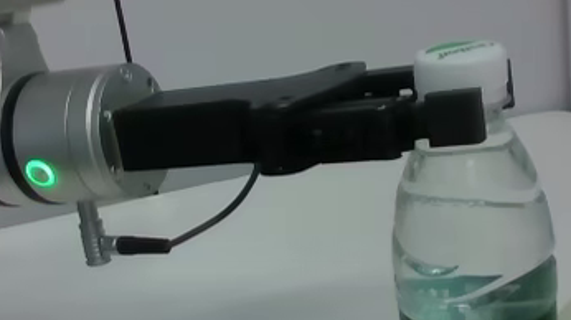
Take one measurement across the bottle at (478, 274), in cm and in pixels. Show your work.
True size ≈ 5.8 cm
Opposite edges: (394, 280), (554, 270)
Size in pixels = sqrt((554 - 394)^2 + (280 - 270)^2) = 160 px
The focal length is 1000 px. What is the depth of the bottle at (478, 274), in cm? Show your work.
Depth = focal length * true size / size in pixels = 1000 * 5.8 / 160 = 36.2 cm
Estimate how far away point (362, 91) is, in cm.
38.0
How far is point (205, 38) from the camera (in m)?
0.78
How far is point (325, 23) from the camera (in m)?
0.79
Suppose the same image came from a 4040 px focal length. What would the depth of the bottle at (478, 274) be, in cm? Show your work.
Depth = focal length * true size / size in pixels = 4040 * 5.8 / 160 = 146.4 cm
